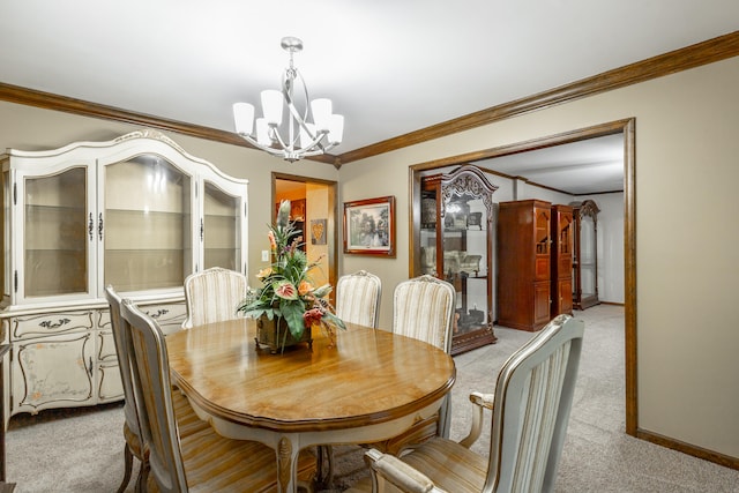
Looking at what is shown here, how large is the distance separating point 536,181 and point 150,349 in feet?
21.5

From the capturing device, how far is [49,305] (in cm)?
260

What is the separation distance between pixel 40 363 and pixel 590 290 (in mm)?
8434

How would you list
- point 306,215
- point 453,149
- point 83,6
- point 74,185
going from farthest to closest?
point 306,215 > point 453,149 > point 74,185 > point 83,6

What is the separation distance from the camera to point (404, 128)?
364 centimetres

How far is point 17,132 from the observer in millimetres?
2766

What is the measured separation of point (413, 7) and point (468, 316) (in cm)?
352

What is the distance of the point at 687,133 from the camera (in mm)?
2215

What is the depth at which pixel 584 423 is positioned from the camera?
2.64 metres

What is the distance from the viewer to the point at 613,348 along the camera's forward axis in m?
4.51

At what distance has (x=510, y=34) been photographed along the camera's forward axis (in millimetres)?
2020

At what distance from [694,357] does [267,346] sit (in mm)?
2431

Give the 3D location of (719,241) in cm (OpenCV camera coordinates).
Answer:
(197, -3, 211)

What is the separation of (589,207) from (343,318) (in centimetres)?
666

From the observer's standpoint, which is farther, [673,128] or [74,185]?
[74,185]

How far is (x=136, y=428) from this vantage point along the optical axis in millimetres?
1525

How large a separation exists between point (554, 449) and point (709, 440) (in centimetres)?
189

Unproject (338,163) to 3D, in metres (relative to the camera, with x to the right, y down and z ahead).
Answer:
(-0.38, -1.02, 4.61)

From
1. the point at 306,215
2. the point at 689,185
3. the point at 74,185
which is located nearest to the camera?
the point at 689,185

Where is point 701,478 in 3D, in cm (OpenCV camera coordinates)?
(175, 123, 199)

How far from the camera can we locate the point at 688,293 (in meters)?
2.22

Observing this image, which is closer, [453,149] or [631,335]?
[631,335]

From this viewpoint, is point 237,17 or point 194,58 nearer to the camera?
point 237,17
